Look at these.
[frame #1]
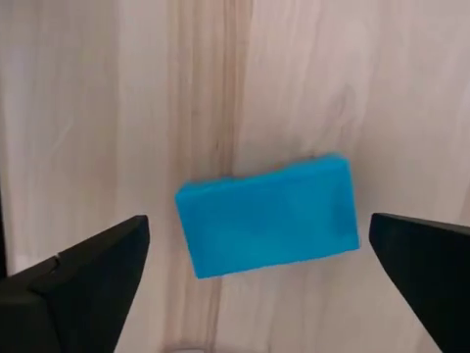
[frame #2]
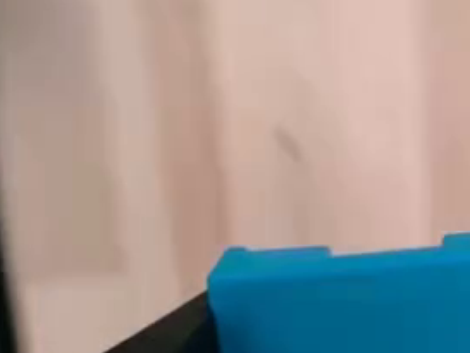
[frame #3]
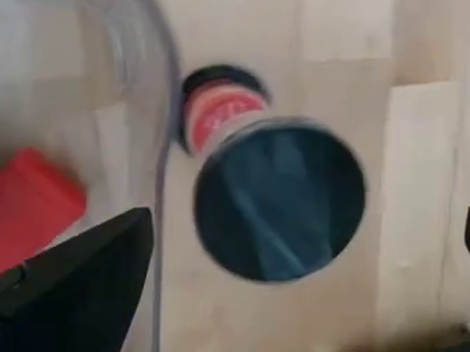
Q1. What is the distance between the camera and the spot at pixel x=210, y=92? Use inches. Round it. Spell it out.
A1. Seven inches

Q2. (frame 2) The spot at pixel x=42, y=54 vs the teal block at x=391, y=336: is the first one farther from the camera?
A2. Yes

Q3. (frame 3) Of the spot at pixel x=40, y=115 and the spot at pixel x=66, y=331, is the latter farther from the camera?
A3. No

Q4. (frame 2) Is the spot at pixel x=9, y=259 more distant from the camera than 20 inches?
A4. No

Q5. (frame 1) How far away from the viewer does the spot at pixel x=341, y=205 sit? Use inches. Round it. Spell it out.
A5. Four inches

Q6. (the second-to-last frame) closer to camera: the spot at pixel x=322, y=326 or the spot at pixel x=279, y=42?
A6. The spot at pixel x=322, y=326

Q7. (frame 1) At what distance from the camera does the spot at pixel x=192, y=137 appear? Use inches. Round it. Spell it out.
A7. Five inches

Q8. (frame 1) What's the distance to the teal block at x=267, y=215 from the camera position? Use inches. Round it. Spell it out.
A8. Four inches

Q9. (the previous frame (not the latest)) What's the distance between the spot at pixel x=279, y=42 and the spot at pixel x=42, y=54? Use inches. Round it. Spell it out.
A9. Four inches

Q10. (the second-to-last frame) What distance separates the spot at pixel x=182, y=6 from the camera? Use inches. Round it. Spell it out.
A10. Ten inches

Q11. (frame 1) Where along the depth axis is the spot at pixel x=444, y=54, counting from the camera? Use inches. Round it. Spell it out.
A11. Four inches

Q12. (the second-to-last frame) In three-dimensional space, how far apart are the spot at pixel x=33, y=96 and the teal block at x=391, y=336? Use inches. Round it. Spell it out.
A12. Eight inches

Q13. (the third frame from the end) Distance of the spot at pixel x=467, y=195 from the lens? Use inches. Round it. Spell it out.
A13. Five inches

